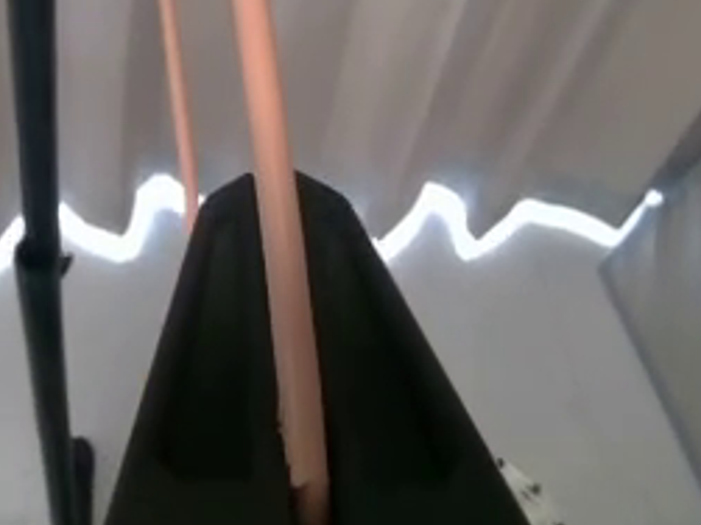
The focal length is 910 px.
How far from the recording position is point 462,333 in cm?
141.2

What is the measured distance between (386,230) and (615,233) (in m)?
0.380

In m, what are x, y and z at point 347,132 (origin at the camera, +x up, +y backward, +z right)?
(0.192, -1.342, -0.007)

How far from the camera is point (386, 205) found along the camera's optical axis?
4.784ft

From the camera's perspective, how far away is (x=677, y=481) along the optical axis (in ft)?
4.484

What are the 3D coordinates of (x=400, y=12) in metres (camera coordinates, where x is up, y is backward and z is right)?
(0.316, -1.156, 0.061)

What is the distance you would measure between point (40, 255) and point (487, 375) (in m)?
0.997

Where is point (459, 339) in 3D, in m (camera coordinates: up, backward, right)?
(-0.112, -1.402, 0.156)

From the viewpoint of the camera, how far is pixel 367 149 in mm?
1368

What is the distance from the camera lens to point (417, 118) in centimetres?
131.8

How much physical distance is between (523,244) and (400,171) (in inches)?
10.49

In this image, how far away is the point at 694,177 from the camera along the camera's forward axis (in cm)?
142.1

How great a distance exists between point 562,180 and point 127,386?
755 mm

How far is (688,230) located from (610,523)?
440 mm

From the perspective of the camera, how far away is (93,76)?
1.144m

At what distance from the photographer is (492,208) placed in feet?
4.934

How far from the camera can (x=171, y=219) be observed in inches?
54.40
